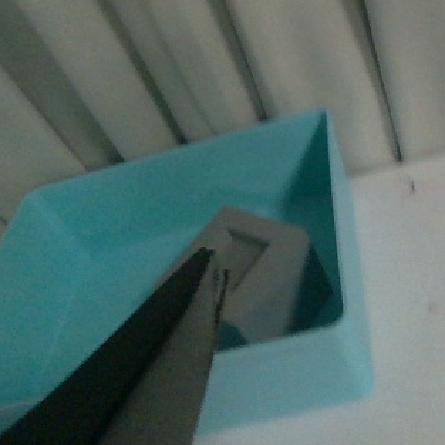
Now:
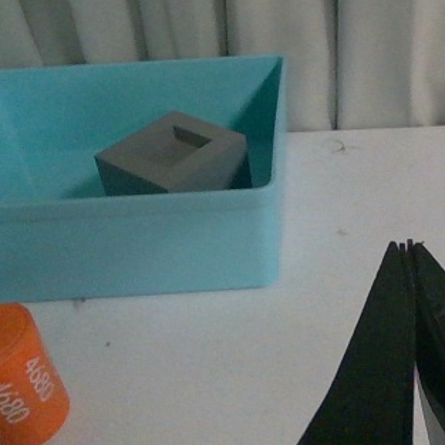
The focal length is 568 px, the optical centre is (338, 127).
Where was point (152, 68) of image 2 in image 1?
[192, 153]
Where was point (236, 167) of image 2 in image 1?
[303, 268]
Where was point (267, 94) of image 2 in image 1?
[319, 149]
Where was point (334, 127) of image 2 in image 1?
[397, 159]
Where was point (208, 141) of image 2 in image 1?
[268, 244]
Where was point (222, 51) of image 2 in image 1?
[258, 113]
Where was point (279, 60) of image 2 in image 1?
[322, 116]
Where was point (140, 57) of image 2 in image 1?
[174, 135]
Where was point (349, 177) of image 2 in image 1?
[426, 225]
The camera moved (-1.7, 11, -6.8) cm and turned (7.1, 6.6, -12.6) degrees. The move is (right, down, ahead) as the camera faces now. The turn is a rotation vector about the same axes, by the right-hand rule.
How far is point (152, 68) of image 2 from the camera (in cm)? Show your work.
Same point in image 1: (192, 153)
Lens distortion: small
Without the rotation = (192, 153) rotated by (-7.1, -6.6, 12.6) degrees = (108, 184)
Parallax in y = 184 - 68 = 116 px
Pixels from centre = 184 - 127 = 57 px
Depth = (focal length * move down - pixels from centre * move ahead) / parallax = (568 * 11 - 57 * (-6.8)) / 116 = (6248 - (-387.6)) / 116 = 6635.6 / 116 = 57.2 cm
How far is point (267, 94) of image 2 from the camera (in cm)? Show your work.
Same point in image 1: (319, 149)
Lens distortion: small
Without the rotation = (319, 149) rotated by (-7.1, -6.6, 12.6) degrees = (240, 208)
Parallax in y = 208 - 94 = 114 px
Pixels from centre = 208 - 127 = 81 px
Depth = (focal length * move down - pixels from centre * move ahead) / parallax = (568 * 11 - 81 * (-6.8)) / 114 = (6248 - (-550.8)) / 114 = 6798.8 / 114 = 59.6 cm
